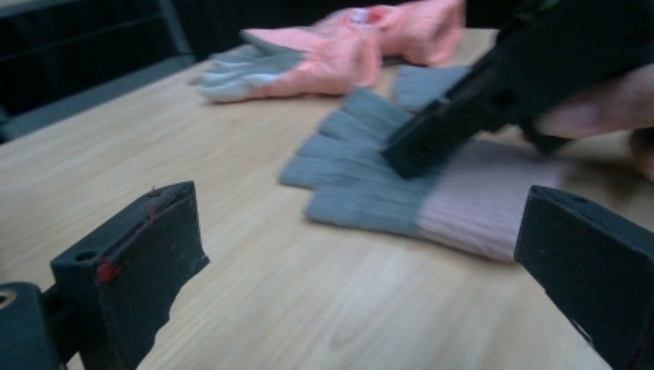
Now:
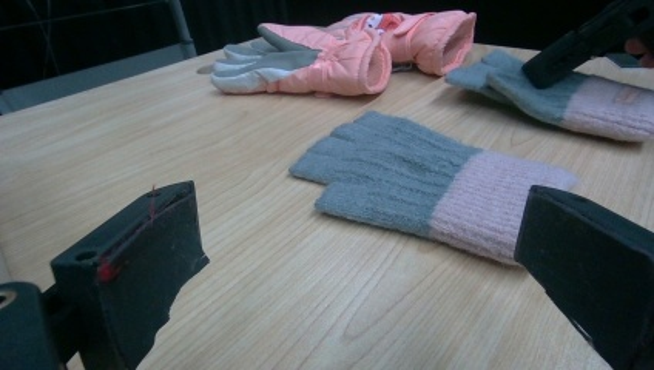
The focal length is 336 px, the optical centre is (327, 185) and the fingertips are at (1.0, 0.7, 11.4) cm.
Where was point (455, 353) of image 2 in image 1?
[447, 352]
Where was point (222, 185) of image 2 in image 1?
[214, 197]
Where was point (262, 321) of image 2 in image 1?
[253, 332]
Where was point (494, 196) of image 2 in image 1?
[483, 190]
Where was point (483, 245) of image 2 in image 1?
[475, 244]
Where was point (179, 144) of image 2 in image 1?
[172, 158]
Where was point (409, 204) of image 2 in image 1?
[397, 204]
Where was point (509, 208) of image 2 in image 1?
[500, 203]
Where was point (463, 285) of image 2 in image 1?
[454, 283]
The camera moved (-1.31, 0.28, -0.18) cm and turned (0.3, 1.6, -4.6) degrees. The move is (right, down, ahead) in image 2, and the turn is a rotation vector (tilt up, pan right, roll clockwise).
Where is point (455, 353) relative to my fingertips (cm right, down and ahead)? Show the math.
Same point in image 1: (447, 352)
Lens distortion: small
With the camera's turn undone = (447, 352) rotated by (-0.3, -1.6, 4.6) degrees = (423, 361)
Parallax in x = 423 - 455 = -32 px
Pixels from centre = 423 - 327 = 96 px
Depth = (focal length * move right - pixels from centre * move ahead) / parallax = (336 * (-1.31) - 96 * (-0.18)) / (-32) = (-440.16 - (-17.28)) / (-32) = -422.88 / (-32) = 13.2 cm
Right of the camera = (x - centre x) * depth / focal length = (455 - 327) * 13.2 / 336 = 5.0 cm
Down from the camera = (y - centre y) * depth / focal length = (353 - 185) * 13.2 / 336 = 6.6 cm
From the fingertips = (right, down, depth) - fingertips = (5.0, 6.6, 13.2) - (1.0, 0.7, 11.4) = (4.0, 5.9, 1.8) cm
If I closed now, would that point be between the fingertips? no
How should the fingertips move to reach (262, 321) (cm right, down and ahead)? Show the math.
Same point in image 1: (253, 332)
Lens distortion: small
With the camera's turn undone = (253, 332) rotated by (-0.3, -1.6, 4.6) degrees = (231, 328)
Parallax in x = 231 - 262 = -31 px
Pixels from centre = 231 - 327 = -96 px
Depth = (focal length * move right - pixels from centre * move ahead) / parallax = (336 * (-1.31) - (-96) * (-0.18)) / (-31) = (-440.16 - 17.28) / (-31) = -457.44 / (-31) = 14.8 cm
Right of the camera = (x - centre x) * depth / focal length = (262 - 327) * 14.8 / 336 = -2.9 cm
Down from the camera = (y - centre y) * depth / focal length = (321 - 185) * 14.8 / 336 = 6.0 cm
From the fingertips = (right, down, depth) - fingertips = (-2.9, 6.0, 14.8) - (1.0, 0.7, 11.4) = (-3.9, 5.3, 3.4) cm
If I closed now, would that point be between the fingertips? no
